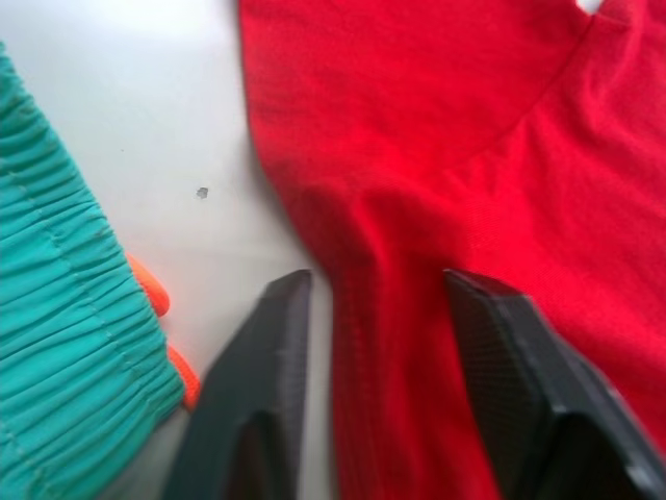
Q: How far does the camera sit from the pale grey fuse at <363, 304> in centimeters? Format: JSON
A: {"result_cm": null}
Q: How far from the camera would you say the spot at <110, 377> is in centimeters? Format: JSON
A: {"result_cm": 7.8}
